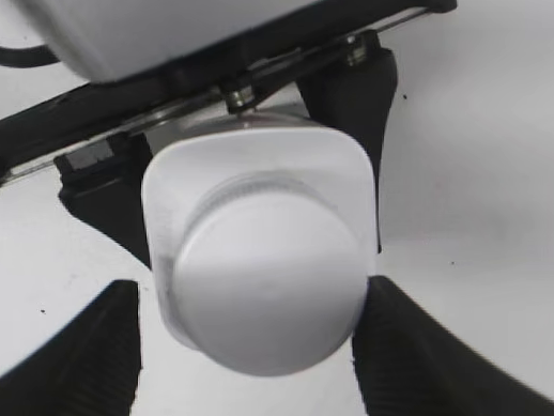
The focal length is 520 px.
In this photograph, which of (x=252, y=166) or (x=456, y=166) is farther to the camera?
(x=456, y=166)

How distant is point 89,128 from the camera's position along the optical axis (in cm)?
15.2

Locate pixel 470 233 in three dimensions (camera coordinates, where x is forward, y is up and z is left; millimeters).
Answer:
(230, -11, -82)

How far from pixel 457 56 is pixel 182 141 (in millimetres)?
141

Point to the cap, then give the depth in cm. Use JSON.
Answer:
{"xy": [266, 293], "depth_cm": 10.1}

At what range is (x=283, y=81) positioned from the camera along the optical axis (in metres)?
0.15

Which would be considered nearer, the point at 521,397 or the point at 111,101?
the point at 521,397

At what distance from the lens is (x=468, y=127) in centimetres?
22.1

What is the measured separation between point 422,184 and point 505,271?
5.3 centimetres

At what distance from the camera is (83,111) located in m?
0.14

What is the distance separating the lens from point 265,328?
0.335ft

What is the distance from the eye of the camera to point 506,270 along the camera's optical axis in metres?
0.23

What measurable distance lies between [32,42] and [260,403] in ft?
0.61

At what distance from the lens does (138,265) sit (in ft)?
0.76

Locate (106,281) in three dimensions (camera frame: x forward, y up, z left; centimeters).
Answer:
(23.3, -3.3, 7.6)

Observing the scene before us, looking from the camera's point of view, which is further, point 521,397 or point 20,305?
point 20,305

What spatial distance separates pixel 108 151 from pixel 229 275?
77mm

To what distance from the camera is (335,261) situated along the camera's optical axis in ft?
0.33
